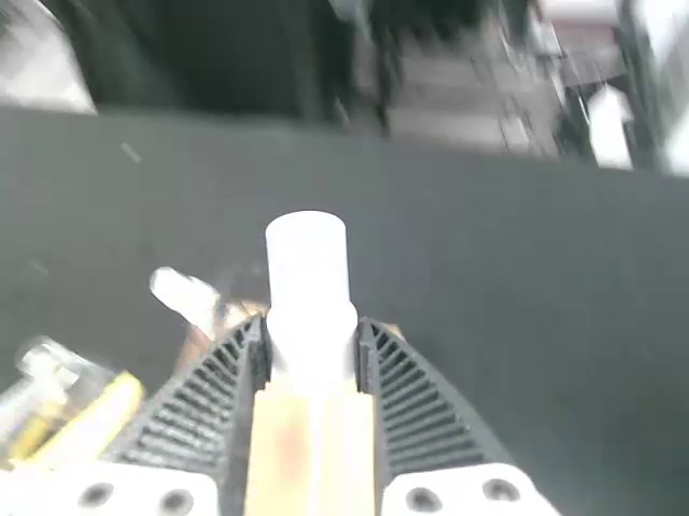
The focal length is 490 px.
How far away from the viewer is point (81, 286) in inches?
18.31

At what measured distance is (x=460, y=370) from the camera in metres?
0.38

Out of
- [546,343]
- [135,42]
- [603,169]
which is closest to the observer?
[546,343]

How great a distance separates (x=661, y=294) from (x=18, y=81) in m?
1.98

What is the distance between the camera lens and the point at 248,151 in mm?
530

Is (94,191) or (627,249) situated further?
(94,191)

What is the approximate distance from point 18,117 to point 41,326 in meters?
0.31

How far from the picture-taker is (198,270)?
459mm

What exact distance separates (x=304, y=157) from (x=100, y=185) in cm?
22.3

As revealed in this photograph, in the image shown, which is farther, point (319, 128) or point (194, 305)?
point (319, 128)

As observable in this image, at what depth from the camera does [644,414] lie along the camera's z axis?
349 millimetres

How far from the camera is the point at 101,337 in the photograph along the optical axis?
434mm

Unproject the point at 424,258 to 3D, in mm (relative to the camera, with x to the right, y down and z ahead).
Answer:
(77, 6, 435)

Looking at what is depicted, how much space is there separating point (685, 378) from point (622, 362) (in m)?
0.04

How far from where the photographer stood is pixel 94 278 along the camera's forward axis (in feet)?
1.53

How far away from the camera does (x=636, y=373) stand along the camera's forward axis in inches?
14.32

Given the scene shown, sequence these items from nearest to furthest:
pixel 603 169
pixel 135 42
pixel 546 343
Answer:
pixel 546 343
pixel 603 169
pixel 135 42

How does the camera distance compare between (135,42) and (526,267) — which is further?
(135,42)

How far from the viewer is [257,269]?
0.45 meters

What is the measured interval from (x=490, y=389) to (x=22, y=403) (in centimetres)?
30.7

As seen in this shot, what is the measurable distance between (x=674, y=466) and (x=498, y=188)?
0.26 metres

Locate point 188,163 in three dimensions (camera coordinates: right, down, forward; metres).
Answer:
(-0.163, -0.096, 0.531)

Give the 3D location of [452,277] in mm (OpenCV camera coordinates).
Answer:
(99, 23, 423)
